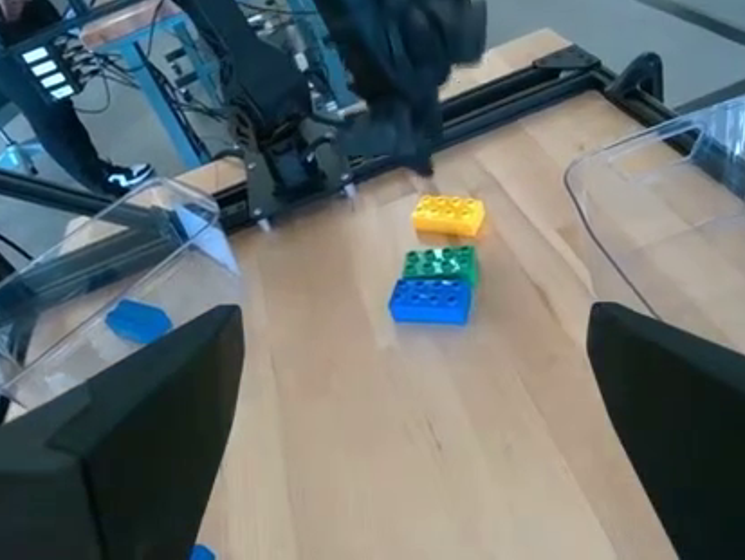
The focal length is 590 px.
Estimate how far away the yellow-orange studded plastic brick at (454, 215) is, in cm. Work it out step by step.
Actual size ≈ 6.8 cm
Edge pixels: (414, 211), (482, 219)
Size in the image = √((482 − 414)² + (219 − 211)²) = 68 px
Depth = focal length × actual size ÷ size in the image = 590 × 6.8 ÷ 68 = 59.0 cm
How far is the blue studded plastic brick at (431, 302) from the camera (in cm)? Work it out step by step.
Actual size ≈ 6.9 cm
Edge pixels: (390, 302), (471, 302)
Size in the image = 471 − 390 = 81 px
Depth = focal length × actual size ÷ size in the image = 590 × 6.9 ÷ 81 = 50.3 cm
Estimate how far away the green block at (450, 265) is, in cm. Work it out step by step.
Actual size ≈ 6.5 cm
Edge pixels: (404, 265), (477, 265)
Size in the image = 477 − 404 = 73 px
Depth = focal length × actual size ÷ size in the image = 590 × 6.5 ÷ 73 = 52.5 cm
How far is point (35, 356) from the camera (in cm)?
63.2
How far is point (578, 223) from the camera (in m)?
0.537
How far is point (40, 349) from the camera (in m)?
0.638
